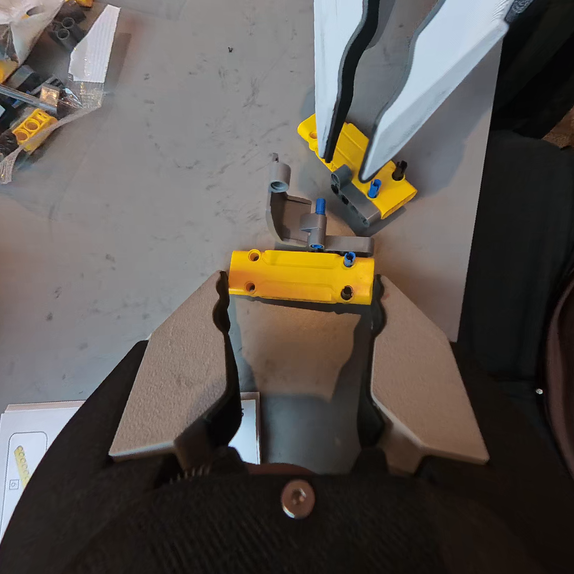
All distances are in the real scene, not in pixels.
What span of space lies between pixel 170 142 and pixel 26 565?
183 millimetres

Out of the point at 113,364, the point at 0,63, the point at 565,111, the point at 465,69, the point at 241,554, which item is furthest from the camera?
the point at 565,111

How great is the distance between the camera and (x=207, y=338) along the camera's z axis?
92mm

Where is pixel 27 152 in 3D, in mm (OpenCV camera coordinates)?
(-143, -73, 168)

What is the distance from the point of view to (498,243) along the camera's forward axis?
0.25 meters

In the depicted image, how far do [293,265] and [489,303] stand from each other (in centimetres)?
21.0

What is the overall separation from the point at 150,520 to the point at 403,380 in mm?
62

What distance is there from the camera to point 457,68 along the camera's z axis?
0.324 feet

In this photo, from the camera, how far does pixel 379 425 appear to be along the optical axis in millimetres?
67

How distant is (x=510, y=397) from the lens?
0.759ft

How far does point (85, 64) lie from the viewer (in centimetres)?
17.3

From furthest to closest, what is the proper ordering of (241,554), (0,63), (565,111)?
1. (565,111)
2. (0,63)
3. (241,554)

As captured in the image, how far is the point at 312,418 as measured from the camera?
0.14 m

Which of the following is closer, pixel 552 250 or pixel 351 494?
pixel 351 494

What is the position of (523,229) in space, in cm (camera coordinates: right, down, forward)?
(21.0, -5.0, 24.2)

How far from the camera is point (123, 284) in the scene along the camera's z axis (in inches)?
6.17

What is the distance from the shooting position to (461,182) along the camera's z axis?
160 mm

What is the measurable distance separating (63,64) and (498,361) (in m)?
0.39

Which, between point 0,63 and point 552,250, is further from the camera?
point 552,250

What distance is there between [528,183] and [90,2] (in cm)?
35.2

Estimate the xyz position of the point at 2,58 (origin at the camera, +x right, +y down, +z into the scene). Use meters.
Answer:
(-0.147, -0.118, 0.162)

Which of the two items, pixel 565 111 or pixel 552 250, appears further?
pixel 565 111
